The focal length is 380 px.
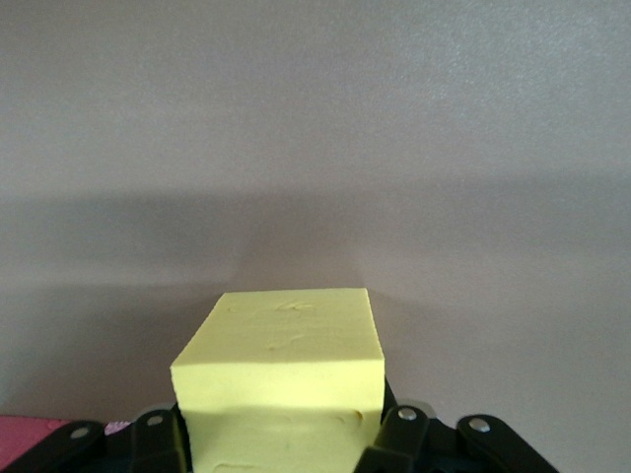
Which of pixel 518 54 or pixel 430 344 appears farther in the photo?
pixel 430 344

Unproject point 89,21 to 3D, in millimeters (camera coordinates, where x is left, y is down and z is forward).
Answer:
(87, -82, 143)

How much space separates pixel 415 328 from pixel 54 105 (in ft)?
0.579

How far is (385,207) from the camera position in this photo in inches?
6.14

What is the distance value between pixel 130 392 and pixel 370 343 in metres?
0.134

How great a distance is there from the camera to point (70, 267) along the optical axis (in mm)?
168

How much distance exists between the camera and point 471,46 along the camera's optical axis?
14.0cm

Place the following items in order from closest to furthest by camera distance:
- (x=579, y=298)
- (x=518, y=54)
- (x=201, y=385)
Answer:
(x=201, y=385) → (x=518, y=54) → (x=579, y=298)

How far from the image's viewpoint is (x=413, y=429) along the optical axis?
0.344 feet

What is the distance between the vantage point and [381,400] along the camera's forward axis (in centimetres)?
10.8

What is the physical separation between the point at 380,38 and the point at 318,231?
3.02 inches

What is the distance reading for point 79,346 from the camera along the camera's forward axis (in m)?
0.178

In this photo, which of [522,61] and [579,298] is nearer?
[522,61]

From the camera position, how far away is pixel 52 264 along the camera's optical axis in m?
0.168

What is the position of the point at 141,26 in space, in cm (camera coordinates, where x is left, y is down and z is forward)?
(6.6, -8.0, 14.2)

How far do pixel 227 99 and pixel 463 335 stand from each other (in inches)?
5.58

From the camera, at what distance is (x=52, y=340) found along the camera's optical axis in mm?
178
